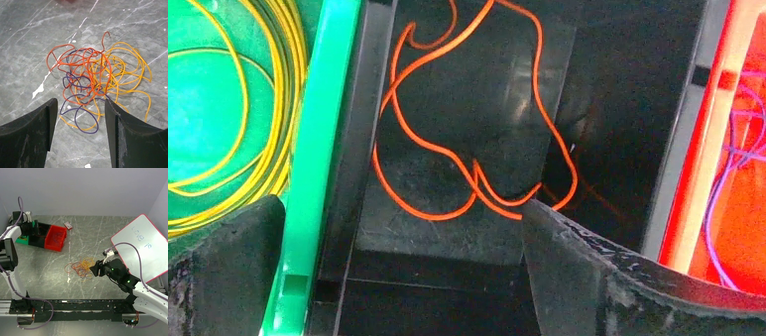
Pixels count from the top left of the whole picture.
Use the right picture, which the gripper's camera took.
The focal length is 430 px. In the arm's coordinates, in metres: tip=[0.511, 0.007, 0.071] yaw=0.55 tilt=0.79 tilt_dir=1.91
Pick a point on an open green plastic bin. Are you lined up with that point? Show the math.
Open green plastic bin: at (337, 64)
Going straight down, the gripper lands at: (383, 177)
Offset right in the image ≈ -0.022 m
Offset up in the image ≈ 0.045 m
Image right, in the arm's axes = (cos(yaw), sin(yaw)) = (cos(0.55), sin(0.55)) = (0.853, 0.523)
Image up, in the arm's axes = (-sin(yaw), cos(yaw)) = (-0.523, 0.853)
Move = offset right * image right + offset up * image up = -0.022 * (0.853, 0.523) + 0.045 * (-0.523, 0.853) = (-0.042, 0.027) m
Goal = tip + move = (0.511, 0.007) + (-0.042, 0.027) = (0.469, 0.034) m
Length of the move = sqrt((-0.042)^2 + 0.027^2) = 0.050 m
Lined up (within 0.02 m)? 0.050 >= 0.02, so no
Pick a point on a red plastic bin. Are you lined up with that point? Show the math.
Red plastic bin: at (716, 142)
Going straight down, the gripper lands at: (383, 177)
Offset right in the image ≈ 0.101 m
Offset up in the image ≈ 0.024 m
Image right, in the arm's axes = (cos(yaw), sin(yaw)) = (cos(0.55), sin(0.55)) = (0.853, 0.523)
Image up, in the arm's axes = (-sin(yaw), cos(yaw)) = (-0.523, 0.853)
Move = offset right * image right + offset up * image up = 0.101 * (0.853, 0.523) + 0.024 * (-0.523, 0.853) = (0.074, 0.073) m
Goal = tip + move = (0.511, 0.007) + (0.074, 0.073) = (0.585, 0.080) m
Length of the move = sqrt(0.074^2 + 0.073^2) = 0.104 m
Lined up (within 0.02 m)? 0.104 >= 0.02, so no
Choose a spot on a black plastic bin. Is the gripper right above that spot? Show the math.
Black plastic bin: at (694, 43)
Going straight down, the gripper lands at: (383, 177)
Offset right in the image ≈ 0.092 m
Offset up in the image ≈ 0.056 m
Image right, in the arm's axes = (cos(yaw), sin(yaw)) = (cos(0.55), sin(0.55)) = (0.853, 0.523)
Image up, in the arm's axes = (-sin(yaw), cos(yaw)) = (-0.523, 0.853)
Move = offset right * image right + offset up * image up = 0.092 * (0.853, 0.523) + 0.056 * (-0.523, 0.853) = (0.049, 0.096) m
Goal = tip + move = (0.511, 0.007) + (0.049, 0.096) = (0.560, 0.103) m
Length of the move = sqrt(0.049^2 + 0.096^2) = 0.108 m
Lined up (within 0.02 m)? 0.108 >= 0.02, so no
